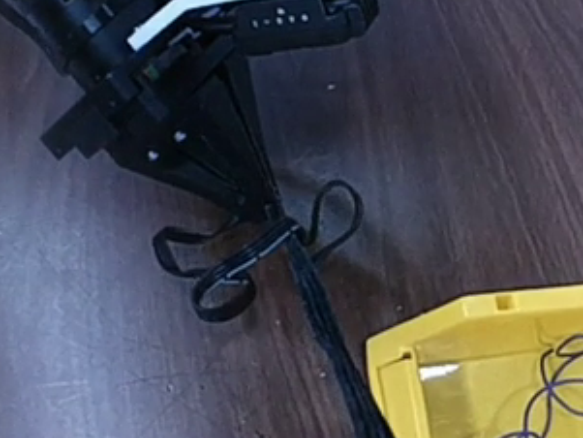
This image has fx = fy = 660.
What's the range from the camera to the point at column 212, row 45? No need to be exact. roughly 26 cm
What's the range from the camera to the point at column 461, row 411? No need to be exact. roughly 31 cm
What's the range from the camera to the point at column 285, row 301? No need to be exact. roughly 34 cm
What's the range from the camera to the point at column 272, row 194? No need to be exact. roughly 31 cm
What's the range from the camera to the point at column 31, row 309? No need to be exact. roughly 35 cm
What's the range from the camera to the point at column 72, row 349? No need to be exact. roughly 34 cm
